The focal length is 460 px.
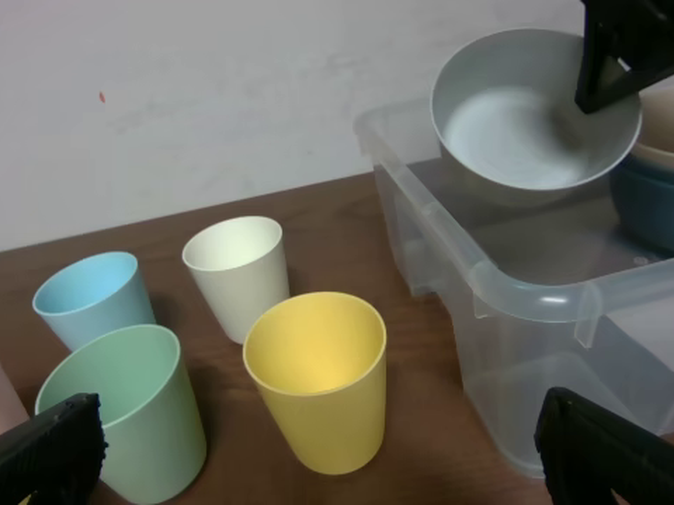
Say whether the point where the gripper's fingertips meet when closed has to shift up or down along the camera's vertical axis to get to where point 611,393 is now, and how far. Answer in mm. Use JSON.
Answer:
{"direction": "down", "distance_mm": 28}

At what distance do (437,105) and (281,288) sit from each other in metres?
0.171

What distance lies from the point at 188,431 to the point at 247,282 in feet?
0.350

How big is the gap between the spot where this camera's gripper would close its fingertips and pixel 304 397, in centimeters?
11.8

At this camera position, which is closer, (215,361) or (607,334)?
(607,334)

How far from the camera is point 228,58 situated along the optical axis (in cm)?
51.5

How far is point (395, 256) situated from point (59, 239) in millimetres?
466

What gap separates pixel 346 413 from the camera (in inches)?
8.72

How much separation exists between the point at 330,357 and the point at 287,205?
31.1 cm

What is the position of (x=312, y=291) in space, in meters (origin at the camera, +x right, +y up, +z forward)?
(-0.023, -0.035, 0.410)

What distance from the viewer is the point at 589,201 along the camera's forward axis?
45.4 centimetres

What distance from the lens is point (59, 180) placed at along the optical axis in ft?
1.832

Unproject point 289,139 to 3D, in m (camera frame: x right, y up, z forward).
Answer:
(-0.060, 0.142, 0.572)

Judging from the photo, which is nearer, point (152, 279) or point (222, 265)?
point (222, 265)

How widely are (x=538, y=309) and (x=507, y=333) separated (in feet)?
0.090

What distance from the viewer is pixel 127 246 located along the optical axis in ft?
1.784

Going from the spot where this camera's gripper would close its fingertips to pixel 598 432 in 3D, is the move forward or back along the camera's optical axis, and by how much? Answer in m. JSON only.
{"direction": "back", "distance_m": 0.025}

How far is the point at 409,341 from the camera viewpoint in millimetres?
338

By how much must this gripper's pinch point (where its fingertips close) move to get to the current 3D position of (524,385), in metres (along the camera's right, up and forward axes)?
(0.087, -0.023, 0.106)

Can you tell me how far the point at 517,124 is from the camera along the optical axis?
0.321 m

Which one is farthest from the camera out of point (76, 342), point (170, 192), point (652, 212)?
point (170, 192)

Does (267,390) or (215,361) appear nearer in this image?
(267,390)

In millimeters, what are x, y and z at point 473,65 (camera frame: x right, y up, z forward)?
(91, 125, 309)

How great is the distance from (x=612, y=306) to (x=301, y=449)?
16.8 cm

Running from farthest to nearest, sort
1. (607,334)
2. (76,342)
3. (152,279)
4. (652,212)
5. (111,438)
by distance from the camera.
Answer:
(152,279)
(652,212)
(76,342)
(111,438)
(607,334)

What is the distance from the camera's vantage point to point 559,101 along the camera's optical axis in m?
0.308

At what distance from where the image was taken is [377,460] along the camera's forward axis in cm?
26.2
